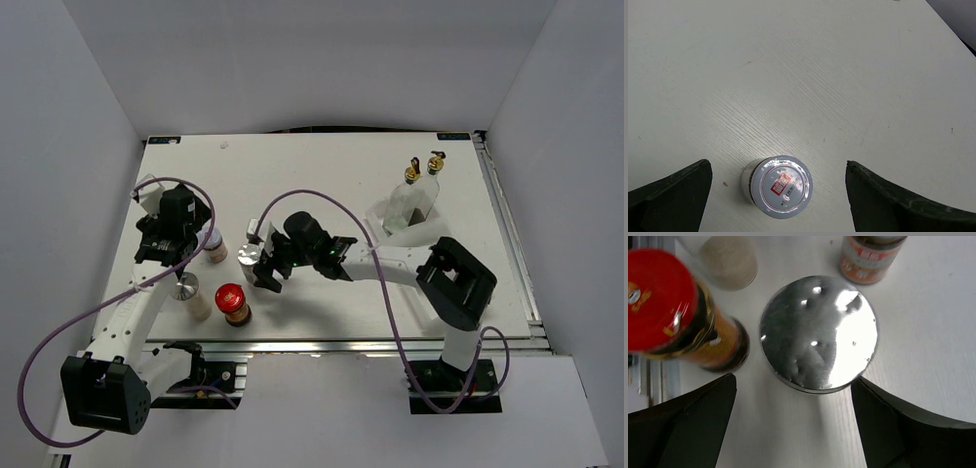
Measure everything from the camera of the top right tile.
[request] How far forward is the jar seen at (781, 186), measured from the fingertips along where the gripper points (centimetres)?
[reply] Around 2.9 cm
